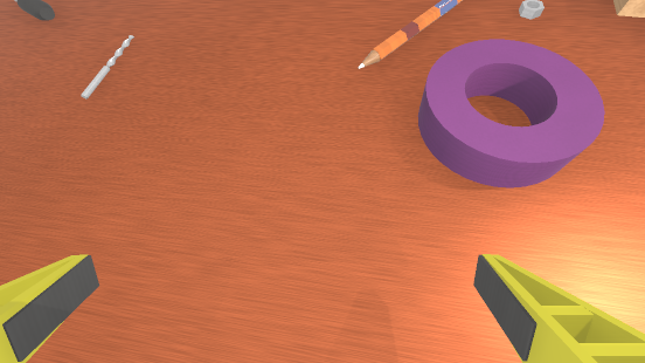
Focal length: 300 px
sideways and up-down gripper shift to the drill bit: 5 inches to the left, 2 inches up
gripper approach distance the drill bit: 5 inches
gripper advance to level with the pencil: 5 inches
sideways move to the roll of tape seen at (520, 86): 4 inches to the right
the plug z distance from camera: 8 inches
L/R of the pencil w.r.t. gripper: right
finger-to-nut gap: 7 inches
